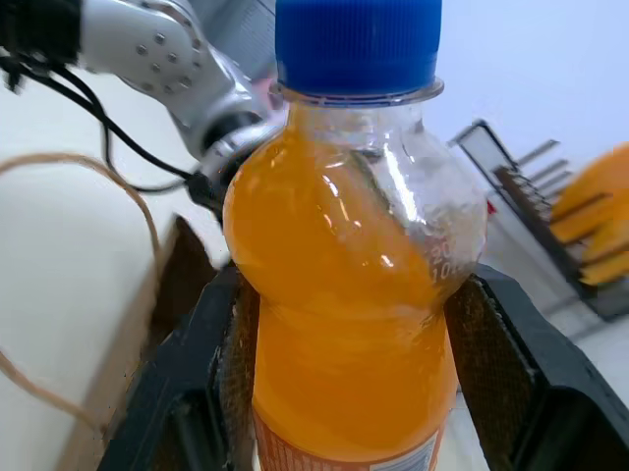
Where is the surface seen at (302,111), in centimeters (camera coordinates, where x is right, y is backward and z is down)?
(-0.1, -6.9, -2.2)

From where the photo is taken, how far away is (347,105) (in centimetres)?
6.3

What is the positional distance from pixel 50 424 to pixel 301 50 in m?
0.296

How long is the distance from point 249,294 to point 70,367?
0.269 metres

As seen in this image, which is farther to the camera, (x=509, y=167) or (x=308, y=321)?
(x=509, y=167)

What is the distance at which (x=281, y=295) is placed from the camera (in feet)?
0.246

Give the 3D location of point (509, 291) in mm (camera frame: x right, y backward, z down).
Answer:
(39, -76, 11)

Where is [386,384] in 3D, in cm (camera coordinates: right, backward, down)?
(1.7, -8.4, 3.3)

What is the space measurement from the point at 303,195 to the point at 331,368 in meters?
0.039

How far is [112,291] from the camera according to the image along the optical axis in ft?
1.129

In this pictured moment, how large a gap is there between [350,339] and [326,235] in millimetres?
23

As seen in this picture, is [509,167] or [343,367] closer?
[343,367]

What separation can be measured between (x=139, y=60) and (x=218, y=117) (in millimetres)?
59

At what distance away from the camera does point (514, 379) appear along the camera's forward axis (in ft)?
0.208

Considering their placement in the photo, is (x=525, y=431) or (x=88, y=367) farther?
(x=88, y=367)

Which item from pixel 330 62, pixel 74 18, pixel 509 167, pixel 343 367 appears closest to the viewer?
pixel 330 62

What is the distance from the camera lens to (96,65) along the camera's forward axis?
244 millimetres

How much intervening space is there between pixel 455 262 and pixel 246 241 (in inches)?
1.58

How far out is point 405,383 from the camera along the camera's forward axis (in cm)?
8.5

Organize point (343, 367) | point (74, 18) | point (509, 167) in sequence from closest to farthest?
point (343, 367)
point (74, 18)
point (509, 167)

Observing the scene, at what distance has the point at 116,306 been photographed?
338 mm

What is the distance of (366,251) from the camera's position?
0.070 metres

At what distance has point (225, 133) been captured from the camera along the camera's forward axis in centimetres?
26.7
